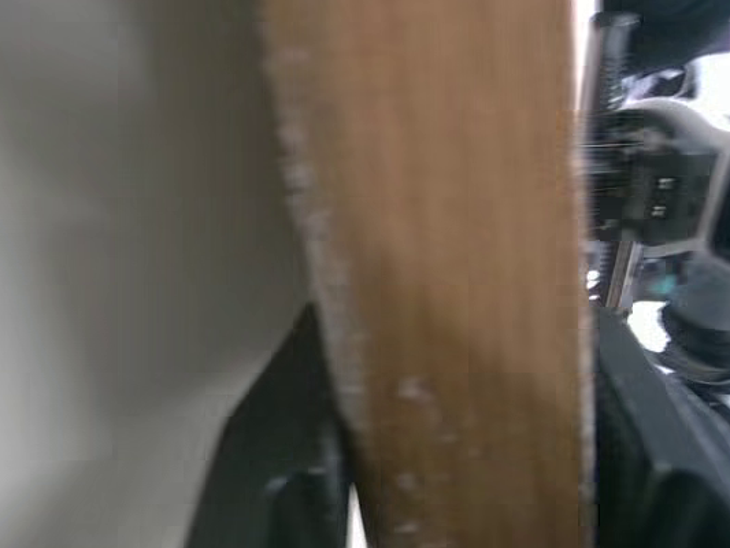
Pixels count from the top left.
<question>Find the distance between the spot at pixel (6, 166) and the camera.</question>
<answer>roughly 0.067 meters</answer>
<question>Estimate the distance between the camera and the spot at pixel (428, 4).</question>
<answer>roughly 0.054 meters</answer>
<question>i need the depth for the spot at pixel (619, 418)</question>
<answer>roughly 0.062 meters</answer>
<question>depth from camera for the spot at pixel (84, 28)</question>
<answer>roughly 0.071 meters</answer>
